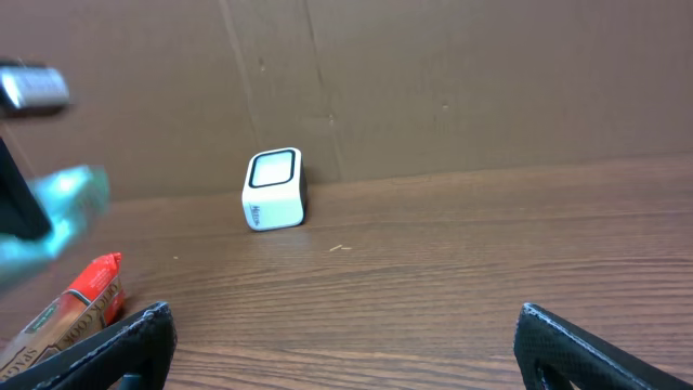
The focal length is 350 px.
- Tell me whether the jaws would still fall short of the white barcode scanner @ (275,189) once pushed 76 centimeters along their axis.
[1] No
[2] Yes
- 1
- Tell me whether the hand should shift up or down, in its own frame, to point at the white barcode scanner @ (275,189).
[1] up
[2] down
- 2
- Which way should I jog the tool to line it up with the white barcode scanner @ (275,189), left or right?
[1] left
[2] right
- 1
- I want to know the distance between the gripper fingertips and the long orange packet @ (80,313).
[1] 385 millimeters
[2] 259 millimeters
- 1
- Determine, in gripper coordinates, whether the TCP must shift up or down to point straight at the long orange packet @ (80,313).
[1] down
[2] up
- 1
